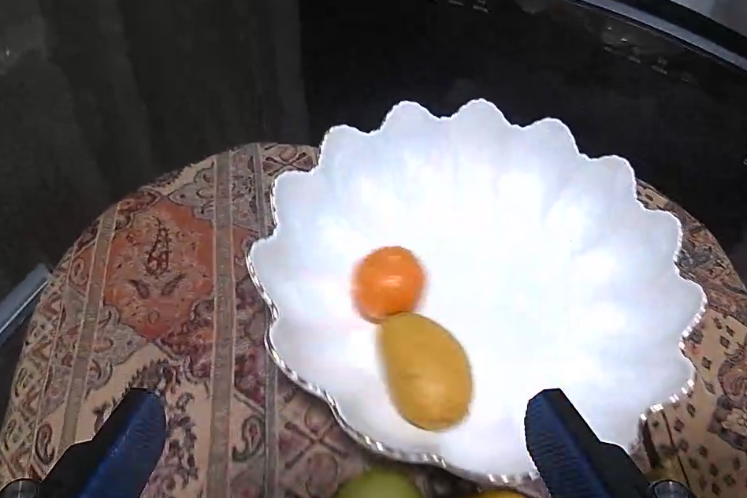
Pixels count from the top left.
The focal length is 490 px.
Operator: Is a finger opening of 3 cm too small for the orange at (388,281)? Format: JSON
Robot: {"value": true}
Operator: Would moving the white scalloped bowl at (554,277) left or right bring it to the horizontal centre of the image? Format: JSON
Robot: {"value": "left"}
Operator: right or left: where does the orange at (388,281) have to go to get to the white scalloped bowl at (554,277)? Format: JSON
Robot: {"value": "right"}
